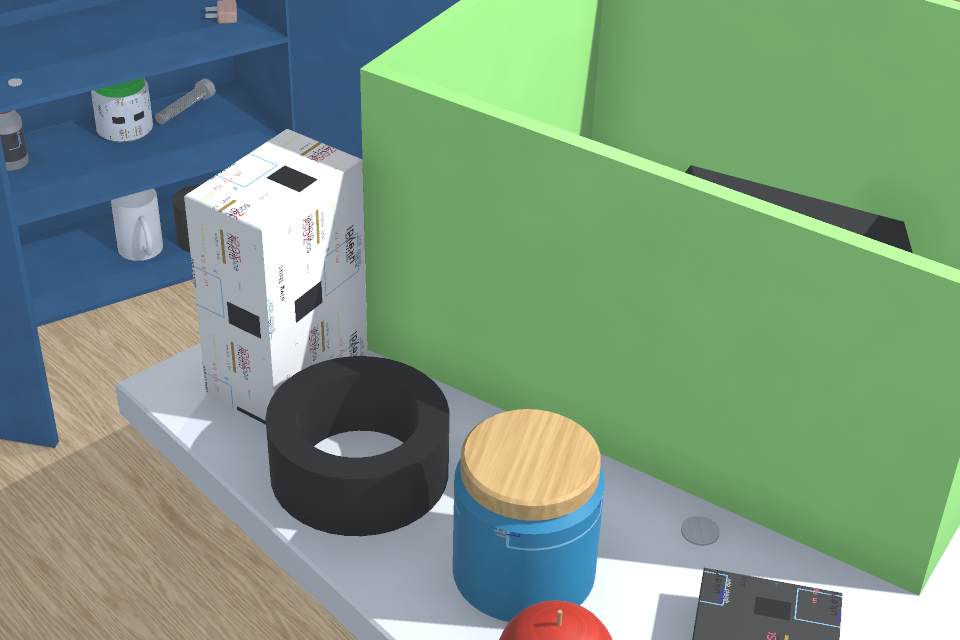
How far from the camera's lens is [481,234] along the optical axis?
97.2cm

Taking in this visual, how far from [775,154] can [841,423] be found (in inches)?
13.23

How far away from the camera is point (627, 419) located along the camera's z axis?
986mm

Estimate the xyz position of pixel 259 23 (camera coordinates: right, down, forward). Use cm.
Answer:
(-33.6, -45.2, 241.1)

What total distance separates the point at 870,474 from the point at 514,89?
0.39 meters

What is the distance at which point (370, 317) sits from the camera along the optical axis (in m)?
1.07

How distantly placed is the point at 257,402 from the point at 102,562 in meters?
1.13

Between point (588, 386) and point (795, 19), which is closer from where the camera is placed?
point (588, 386)

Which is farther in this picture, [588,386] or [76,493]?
[76,493]

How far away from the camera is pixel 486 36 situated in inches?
41.48

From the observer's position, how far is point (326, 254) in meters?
0.99

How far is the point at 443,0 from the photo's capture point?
2.20 meters

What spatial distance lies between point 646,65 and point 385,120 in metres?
0.30

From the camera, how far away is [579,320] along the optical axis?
964mm

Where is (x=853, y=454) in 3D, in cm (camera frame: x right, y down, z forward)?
(21.2, 7.6, 89.9)

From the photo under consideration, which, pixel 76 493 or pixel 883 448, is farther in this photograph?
pixel 76 493

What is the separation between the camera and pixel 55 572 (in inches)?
80.58

